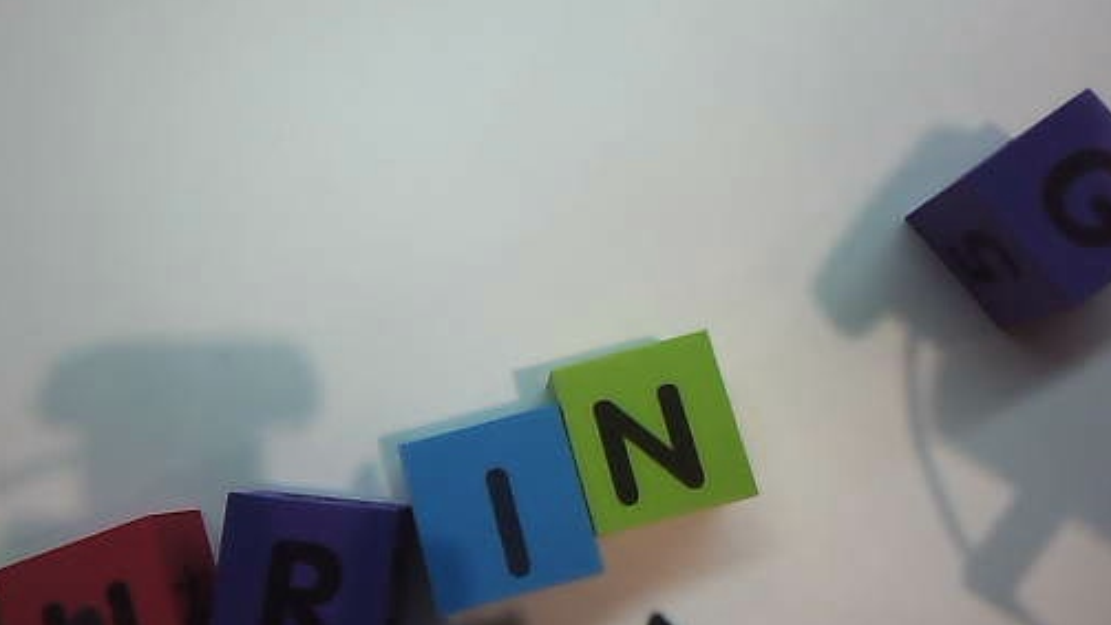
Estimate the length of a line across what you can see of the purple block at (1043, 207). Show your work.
True size ≈ 4.9 cm
Opposite edges: (1001, 150), (1102, 287)
Apparent size = sqrt((1102 - 1001)^2 + (287 - 150)^2) = 170 px
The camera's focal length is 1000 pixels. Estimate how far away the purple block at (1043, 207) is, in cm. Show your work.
Distance = focal length * true size / apparent size = 1000 * 4.9 / 170 = 28.8 cm
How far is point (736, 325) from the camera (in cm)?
34.9
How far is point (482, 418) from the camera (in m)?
0.347
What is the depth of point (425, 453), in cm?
29.7
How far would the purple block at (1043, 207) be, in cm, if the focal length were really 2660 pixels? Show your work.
Distance = focal length * true size / apparent size = 2660 * 4.9 / 170 = 76.7 cm
